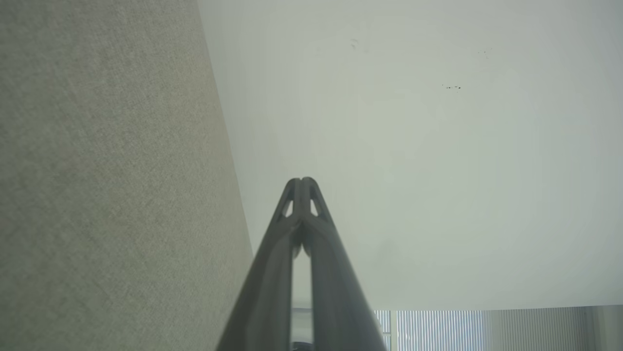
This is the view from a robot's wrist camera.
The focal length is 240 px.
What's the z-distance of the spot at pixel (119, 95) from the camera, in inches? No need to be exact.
About 6in from the camera.
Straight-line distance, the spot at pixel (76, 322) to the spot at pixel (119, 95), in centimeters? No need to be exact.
They're about 15cm apart.
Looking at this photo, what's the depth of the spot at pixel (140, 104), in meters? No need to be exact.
About 0.18m.
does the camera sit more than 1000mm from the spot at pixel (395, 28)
Nope
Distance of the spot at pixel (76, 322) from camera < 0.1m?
Nope
